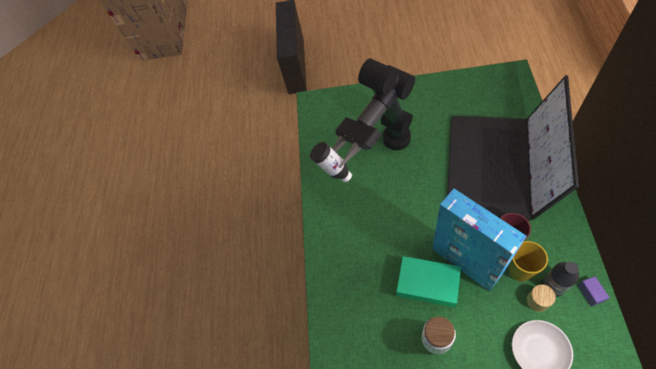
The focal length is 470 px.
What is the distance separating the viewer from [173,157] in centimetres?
256.8

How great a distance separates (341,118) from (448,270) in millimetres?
631

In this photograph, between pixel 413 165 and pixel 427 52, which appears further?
pixel 427 52

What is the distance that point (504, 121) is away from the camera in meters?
1.489

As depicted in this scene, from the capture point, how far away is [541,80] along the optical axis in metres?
2.486

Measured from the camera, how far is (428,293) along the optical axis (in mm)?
1232

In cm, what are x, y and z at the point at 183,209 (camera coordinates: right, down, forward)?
(-74.1, 12.9, 239.9)

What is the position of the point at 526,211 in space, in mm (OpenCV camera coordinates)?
(567, 78, 1336)

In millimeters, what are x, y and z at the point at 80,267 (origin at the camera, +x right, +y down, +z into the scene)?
(-1224, 412, 2318)

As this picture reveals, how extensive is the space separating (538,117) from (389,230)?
22.19 inches

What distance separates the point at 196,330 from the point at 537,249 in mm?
1513

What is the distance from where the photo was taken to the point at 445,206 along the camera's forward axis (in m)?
1.073

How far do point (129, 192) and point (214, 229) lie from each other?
1.837ft

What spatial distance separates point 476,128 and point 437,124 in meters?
0.122

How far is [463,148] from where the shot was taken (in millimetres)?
1461

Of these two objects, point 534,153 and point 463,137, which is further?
point 463,137

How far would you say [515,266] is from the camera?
117.9cm

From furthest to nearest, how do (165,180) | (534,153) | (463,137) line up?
(165,180) > (463,137) > (534,153)

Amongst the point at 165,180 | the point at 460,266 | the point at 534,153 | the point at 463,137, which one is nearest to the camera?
the point at 460,266

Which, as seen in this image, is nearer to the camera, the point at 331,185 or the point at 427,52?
the point at 331,185

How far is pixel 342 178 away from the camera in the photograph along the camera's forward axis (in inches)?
47.59

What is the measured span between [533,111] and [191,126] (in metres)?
1.860

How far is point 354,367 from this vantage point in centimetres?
121.0
